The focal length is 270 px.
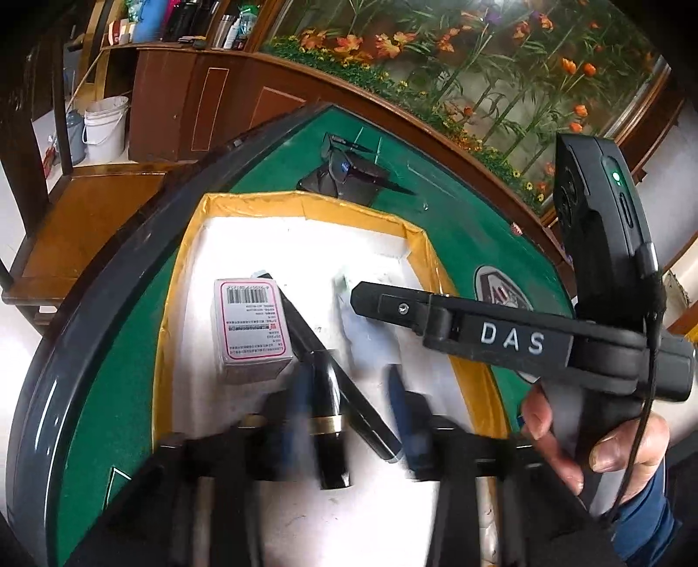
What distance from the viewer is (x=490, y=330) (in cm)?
7.4

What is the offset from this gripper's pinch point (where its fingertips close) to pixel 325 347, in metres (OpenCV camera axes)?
(-0.011, -0.006, 0.030)

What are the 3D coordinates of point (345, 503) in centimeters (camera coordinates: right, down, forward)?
(0.0, 11.4, 11.9)

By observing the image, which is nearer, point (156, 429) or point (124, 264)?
point (156, 429)

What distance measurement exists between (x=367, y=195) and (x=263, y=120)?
3.734ft

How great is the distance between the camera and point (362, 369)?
0.551 ft

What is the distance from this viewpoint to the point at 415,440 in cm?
7.4

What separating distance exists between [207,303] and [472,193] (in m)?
0.648

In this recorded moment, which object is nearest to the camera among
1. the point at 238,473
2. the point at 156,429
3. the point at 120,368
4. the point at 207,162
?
the point at 238,473

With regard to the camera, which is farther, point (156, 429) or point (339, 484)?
point (339, 484)

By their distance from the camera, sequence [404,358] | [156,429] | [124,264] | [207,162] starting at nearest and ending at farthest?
[156,429] → [124,264] → [404,358] → [207,162]

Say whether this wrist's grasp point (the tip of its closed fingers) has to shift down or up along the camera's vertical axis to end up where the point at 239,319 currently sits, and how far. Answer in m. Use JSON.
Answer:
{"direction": "up", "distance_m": 0.026}

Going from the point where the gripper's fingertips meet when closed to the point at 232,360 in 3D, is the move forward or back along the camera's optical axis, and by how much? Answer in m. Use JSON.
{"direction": "back", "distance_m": 0.021}

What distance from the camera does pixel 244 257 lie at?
0.173m

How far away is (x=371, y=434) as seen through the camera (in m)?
0.141

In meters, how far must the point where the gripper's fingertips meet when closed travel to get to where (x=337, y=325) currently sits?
0.053

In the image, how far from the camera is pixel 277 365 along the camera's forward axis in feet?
0.409

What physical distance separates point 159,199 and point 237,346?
0.157m

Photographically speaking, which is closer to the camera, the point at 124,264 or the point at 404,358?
the point at 124,264

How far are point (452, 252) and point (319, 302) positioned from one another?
0.760ft

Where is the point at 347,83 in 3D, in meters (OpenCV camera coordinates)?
(0.011, -0.946, 0.885)

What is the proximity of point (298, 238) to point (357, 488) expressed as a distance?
0.175 meters

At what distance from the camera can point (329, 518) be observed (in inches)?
4.36

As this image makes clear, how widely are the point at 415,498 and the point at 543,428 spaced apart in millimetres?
96

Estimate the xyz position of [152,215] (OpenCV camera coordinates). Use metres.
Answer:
(-0.146, -0.065, 0.157)

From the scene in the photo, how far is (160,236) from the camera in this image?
0.149m

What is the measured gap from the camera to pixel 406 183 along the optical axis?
395mm
